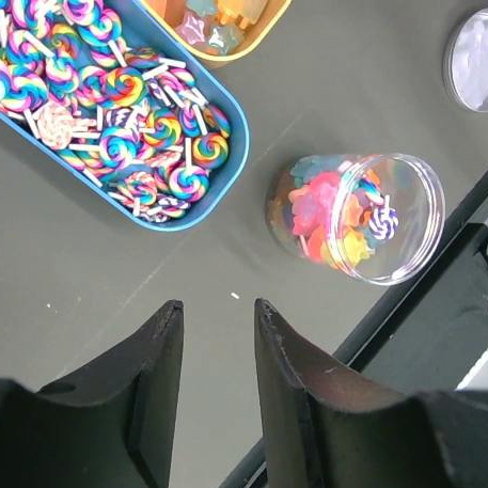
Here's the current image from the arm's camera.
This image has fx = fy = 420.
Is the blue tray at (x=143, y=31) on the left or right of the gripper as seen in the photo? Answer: Left.
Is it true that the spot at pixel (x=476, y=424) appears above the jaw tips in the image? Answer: Nope.
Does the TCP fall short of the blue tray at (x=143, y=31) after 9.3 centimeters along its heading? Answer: Yep.
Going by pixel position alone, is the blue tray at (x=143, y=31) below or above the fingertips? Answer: Above.
